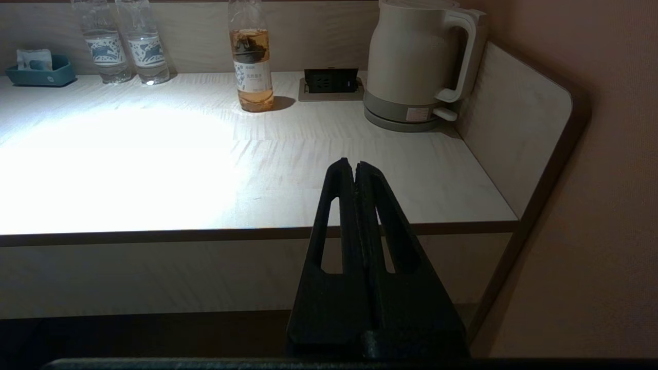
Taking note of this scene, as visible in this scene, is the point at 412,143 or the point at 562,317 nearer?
the point at 562,317

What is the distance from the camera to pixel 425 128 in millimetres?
556

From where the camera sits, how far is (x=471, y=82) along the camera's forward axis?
480 millimetres

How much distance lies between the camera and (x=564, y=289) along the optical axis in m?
0.38

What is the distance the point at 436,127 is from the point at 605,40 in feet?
0.91

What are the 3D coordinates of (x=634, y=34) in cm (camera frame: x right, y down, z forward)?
(25.3, -12.6, 27.8)

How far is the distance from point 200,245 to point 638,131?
1.462 feet

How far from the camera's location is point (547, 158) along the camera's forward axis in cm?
35.6

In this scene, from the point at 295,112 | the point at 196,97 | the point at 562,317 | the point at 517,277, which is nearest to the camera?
the point at 562,317

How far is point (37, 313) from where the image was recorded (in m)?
0.45

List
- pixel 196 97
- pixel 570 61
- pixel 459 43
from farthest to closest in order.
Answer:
pixel 196 97
pixel 459 43
pixel 570 61

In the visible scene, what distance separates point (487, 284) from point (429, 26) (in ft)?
1.25

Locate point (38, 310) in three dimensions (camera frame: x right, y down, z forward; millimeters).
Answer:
(-396, 170, 448)

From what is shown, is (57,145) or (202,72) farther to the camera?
(202,72)

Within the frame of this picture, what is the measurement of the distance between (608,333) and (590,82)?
0.806 ft

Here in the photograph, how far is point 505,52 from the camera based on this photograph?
0.41 metres

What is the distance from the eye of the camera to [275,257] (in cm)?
41.1

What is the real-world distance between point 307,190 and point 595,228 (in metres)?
0.32

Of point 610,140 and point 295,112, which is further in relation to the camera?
point 295,112

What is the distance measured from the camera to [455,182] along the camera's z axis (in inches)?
17.91

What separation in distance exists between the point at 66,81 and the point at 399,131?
2.382 feet

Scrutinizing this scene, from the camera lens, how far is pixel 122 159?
49.5 centimetres

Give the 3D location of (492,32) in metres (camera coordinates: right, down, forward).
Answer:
(0.228, -0.218, 0.470)
